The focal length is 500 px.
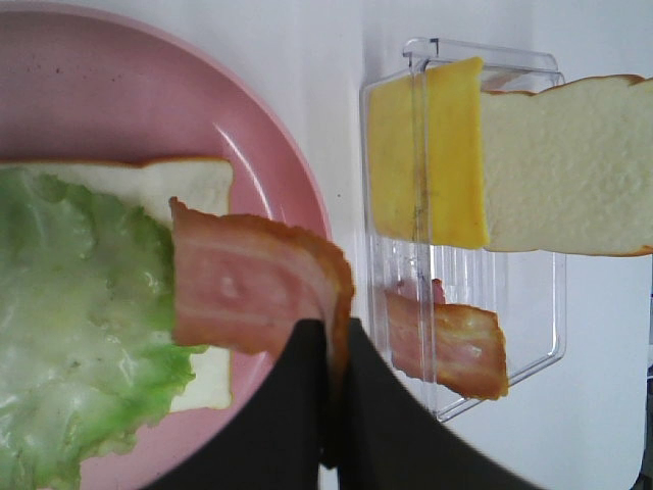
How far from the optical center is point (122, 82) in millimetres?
196

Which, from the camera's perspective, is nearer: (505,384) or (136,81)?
(136,81)

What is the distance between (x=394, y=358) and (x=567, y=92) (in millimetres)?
183

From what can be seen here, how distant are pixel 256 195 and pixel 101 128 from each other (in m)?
0.070

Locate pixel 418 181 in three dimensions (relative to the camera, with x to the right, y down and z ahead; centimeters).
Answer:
(4.6, -2.0, 24.8)

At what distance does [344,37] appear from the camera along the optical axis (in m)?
0.272

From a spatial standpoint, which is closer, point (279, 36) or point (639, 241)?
point (279, 36)

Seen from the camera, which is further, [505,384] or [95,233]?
[505,384]

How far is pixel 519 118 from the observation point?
0.315m

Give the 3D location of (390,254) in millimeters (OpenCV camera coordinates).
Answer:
(37, 18, 280)

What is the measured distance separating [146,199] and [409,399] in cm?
13.8

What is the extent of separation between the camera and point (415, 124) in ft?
0.803

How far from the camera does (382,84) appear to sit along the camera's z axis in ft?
0.877

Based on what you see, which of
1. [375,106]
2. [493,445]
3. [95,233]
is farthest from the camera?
[493,445]

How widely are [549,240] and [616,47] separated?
0.256m

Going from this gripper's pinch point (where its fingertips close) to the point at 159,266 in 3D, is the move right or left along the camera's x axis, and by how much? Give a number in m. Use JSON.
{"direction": "left", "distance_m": 0.061}

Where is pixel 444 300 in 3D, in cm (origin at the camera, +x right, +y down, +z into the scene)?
(7.8, 5.1, 32.9)

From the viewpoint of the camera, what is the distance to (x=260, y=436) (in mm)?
71

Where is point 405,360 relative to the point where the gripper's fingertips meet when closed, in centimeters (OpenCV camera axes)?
(4.5, 4.4, 15.7)

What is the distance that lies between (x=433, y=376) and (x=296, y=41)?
0.601 feet

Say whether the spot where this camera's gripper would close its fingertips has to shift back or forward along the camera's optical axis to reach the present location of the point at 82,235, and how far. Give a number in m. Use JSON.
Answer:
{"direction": "forward", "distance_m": 0.052}

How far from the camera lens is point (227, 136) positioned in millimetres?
219

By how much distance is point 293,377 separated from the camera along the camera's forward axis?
3.51 inches

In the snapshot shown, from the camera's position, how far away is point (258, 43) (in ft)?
0.792

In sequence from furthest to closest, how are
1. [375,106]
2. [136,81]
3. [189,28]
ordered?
1. [375,106]
2. [189,28]
3. [136,81]

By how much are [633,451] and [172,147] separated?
1.989ft

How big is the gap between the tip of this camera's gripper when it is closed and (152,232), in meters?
0.097
